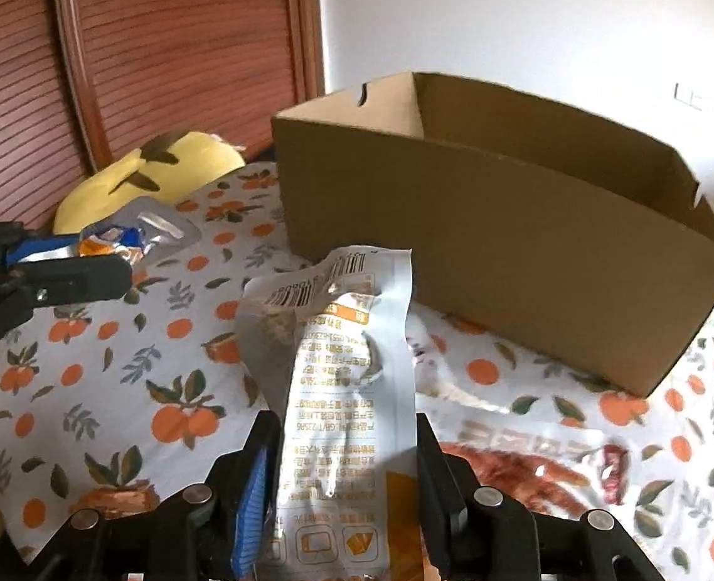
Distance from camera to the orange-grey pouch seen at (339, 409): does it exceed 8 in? No
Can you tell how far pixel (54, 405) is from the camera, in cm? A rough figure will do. 20 cm
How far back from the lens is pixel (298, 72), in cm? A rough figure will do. 105 cm
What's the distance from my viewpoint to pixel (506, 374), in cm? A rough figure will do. 23 cm
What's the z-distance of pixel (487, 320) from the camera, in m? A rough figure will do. 0.25 m
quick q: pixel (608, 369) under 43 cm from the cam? Yes
